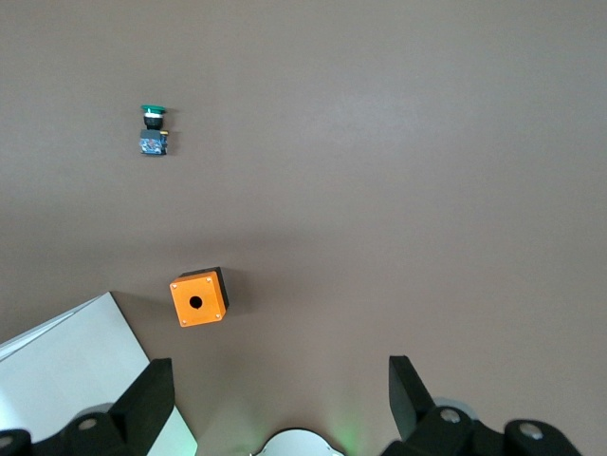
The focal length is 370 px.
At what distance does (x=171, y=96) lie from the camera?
613mm

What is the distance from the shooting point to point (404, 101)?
2.000 ft

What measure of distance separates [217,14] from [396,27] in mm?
291

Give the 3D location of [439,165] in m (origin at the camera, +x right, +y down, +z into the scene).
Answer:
(0.229, -0.109, 0.627)

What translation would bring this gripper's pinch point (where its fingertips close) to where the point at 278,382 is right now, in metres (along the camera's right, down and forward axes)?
(-0.042, 0.233, 0.537)

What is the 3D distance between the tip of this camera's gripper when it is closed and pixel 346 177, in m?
0.499

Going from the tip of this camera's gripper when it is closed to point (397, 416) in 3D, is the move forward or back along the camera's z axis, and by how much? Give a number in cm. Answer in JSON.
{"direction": "back", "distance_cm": 2.9}

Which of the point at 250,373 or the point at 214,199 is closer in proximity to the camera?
the point at 214,199

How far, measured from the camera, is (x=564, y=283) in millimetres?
659

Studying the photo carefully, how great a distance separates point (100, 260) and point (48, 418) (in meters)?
0.289

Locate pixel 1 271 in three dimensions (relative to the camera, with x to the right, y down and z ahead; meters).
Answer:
(-0.556, 0.076, 0.664)

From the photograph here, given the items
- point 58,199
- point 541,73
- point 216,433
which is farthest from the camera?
point 216,433

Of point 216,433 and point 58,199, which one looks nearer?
point 58,199

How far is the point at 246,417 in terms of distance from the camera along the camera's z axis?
715 millimetres

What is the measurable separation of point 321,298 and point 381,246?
144 millimetres

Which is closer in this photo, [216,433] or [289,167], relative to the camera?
[289,167]

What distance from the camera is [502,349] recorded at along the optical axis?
0.682 metres

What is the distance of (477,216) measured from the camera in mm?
640

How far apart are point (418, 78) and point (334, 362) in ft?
1.722

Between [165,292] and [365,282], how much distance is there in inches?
14.40

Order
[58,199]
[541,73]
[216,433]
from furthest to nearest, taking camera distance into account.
1. [216,433]
2. [58,199]
3. [541,73]

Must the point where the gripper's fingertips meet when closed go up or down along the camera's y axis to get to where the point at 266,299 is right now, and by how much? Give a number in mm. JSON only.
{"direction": "down", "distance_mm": 69}

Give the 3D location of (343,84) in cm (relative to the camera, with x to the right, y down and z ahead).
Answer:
(6.3, -24.1, 60.6)

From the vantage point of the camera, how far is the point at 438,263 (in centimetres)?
65.6

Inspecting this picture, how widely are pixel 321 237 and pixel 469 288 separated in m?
0.283

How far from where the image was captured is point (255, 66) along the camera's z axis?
0.603 meters

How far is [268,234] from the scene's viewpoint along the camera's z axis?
651 mm
